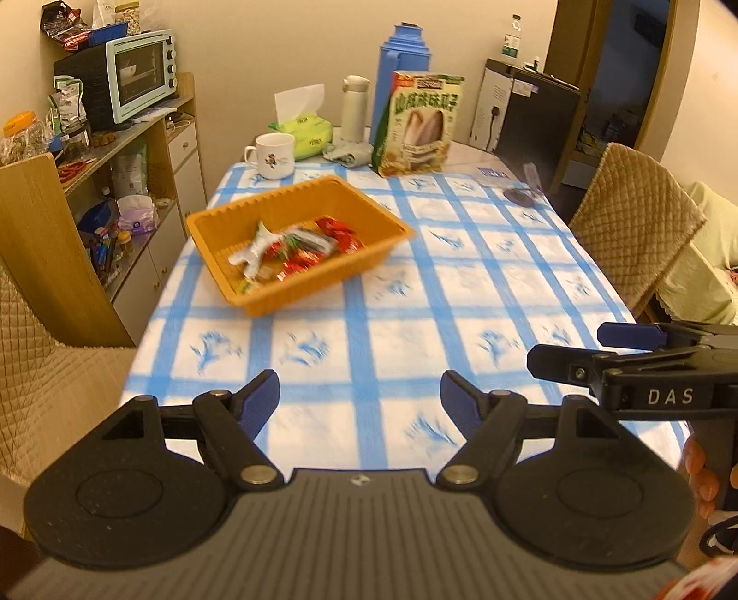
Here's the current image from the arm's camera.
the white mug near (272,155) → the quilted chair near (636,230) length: 104.8 centimetres
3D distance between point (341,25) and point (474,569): 147.0 centimetres
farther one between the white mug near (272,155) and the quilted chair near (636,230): the quilted chair
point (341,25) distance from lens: 103.7 centimetres
